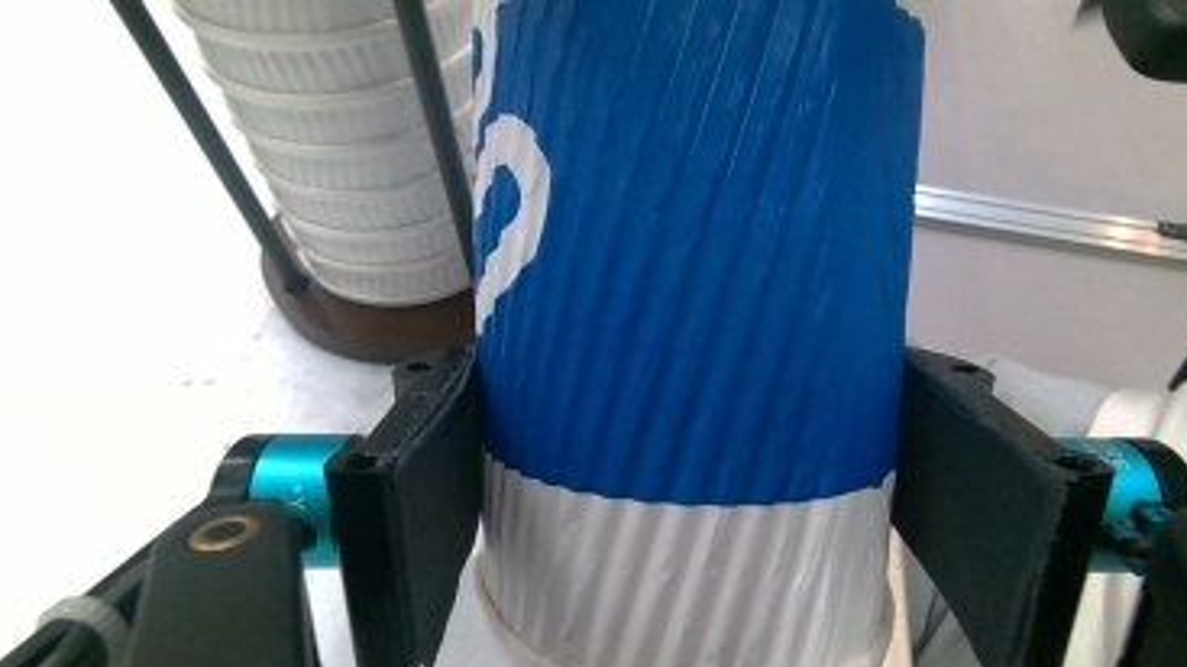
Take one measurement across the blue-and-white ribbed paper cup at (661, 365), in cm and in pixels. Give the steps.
Actual span ≈ 4.7 cm
Opposite edges: (480, 365), (900, 365)
Apparent span = 900 - 480 = 420 px
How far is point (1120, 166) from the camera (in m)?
1.057
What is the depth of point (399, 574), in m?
0.064
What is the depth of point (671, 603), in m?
0.069
